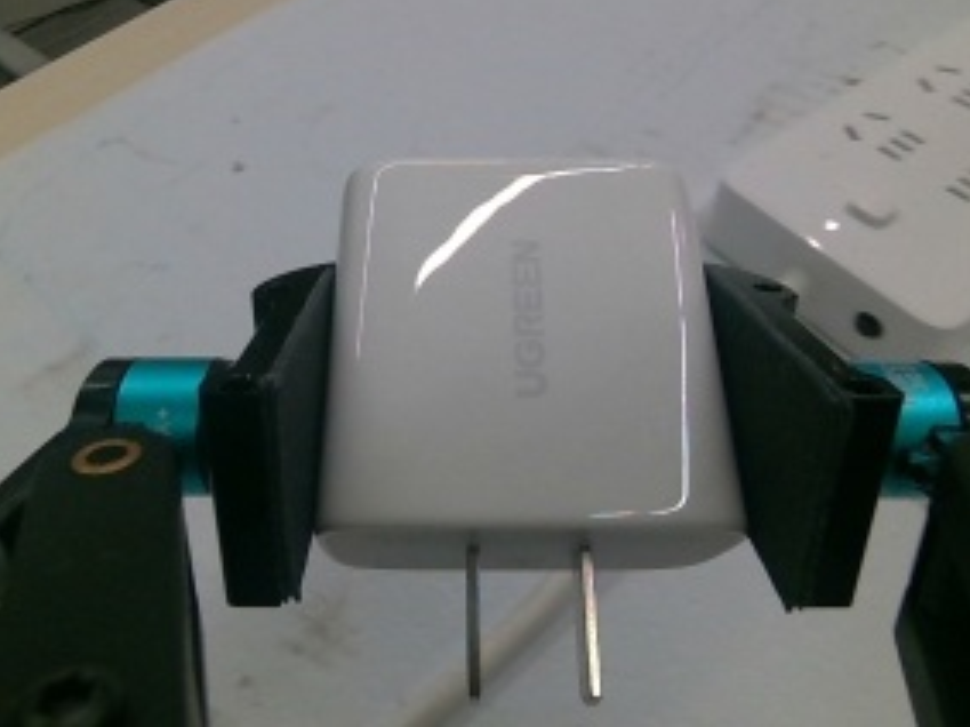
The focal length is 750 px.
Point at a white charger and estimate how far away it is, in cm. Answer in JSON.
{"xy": [526, 450], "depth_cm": 7.6}
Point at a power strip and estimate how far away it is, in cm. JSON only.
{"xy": [920, 193], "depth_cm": 23.8}
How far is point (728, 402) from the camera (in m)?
0.08
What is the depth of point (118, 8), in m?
1.74
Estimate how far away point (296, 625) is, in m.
0.20
